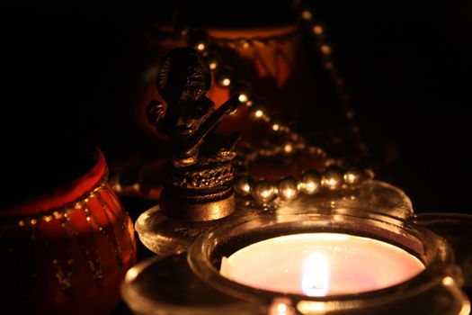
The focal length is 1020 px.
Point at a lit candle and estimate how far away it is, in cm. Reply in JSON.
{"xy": [321, 264], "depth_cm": 19.3}
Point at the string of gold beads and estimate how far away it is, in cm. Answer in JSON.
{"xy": [300, 184], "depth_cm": 22.4}
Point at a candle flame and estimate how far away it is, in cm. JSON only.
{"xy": [316, 275], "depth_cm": 19.0}
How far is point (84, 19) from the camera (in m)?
0.279
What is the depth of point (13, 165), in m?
0.187
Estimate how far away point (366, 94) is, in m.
0.306
